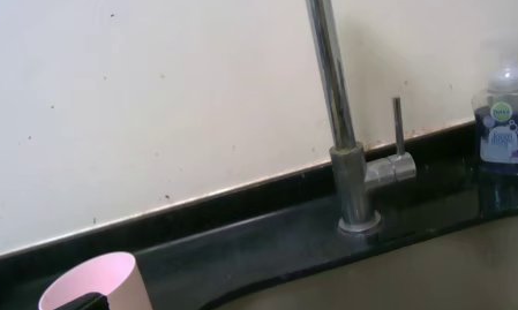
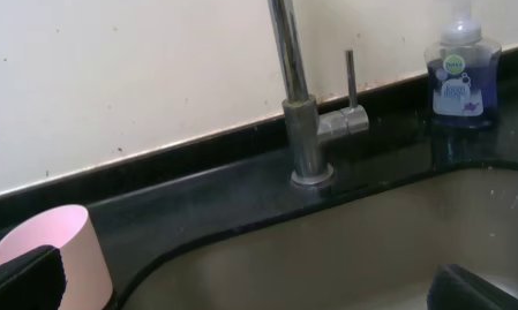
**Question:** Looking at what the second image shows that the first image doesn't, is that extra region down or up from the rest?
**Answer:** down

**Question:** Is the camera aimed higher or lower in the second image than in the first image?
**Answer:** lower

